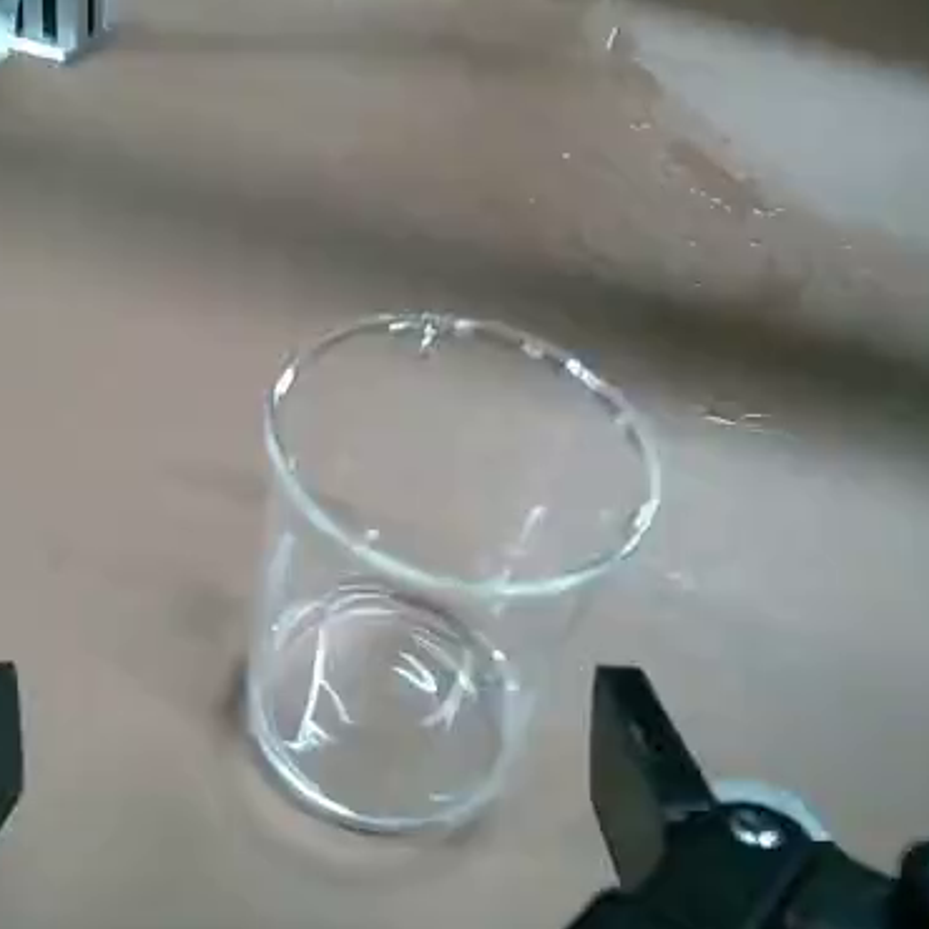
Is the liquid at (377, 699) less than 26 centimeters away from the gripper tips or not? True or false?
true

